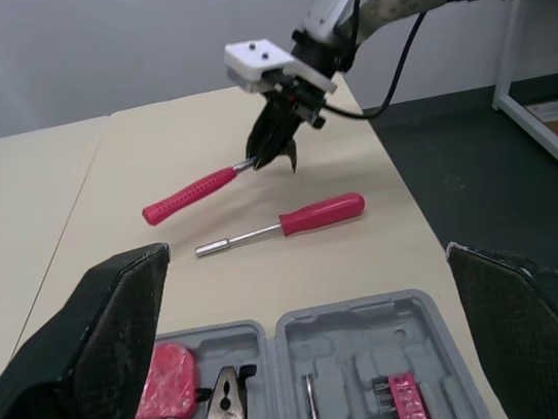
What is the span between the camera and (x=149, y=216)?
398 millimetres

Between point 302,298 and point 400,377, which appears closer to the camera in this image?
point 400,377

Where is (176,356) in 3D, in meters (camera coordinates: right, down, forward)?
(-0.076, 0.108, 0.296)

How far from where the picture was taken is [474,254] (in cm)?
9.1

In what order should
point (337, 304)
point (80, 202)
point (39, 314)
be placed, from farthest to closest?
point (80, 202) > point (39, 314) > point (337, 304)

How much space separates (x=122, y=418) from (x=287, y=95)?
0.333 m

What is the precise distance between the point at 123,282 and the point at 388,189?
38.7 cm

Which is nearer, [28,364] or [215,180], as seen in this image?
[28,364]

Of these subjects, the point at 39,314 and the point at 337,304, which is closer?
the point at 337,304

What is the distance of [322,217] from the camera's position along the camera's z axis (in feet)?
1.302

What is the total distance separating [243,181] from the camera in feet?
1.570

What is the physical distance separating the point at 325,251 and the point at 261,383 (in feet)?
0.465

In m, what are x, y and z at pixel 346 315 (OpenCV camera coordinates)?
(0.051, 0.079, 0.302)

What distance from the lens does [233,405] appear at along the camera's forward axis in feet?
0.877

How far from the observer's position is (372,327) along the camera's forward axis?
0.300 m

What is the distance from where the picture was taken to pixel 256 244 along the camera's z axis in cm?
40.0

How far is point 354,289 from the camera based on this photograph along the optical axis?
0.339 meters

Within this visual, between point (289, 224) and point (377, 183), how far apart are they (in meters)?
0.114

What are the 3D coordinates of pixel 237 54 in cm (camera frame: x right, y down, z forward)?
(-3.5, -13.4, 35.1)

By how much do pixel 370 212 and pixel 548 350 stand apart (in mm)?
346

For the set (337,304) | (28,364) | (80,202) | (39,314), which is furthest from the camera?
(80,202)

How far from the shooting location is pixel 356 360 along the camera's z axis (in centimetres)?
27.5

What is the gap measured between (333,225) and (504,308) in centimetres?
32.4
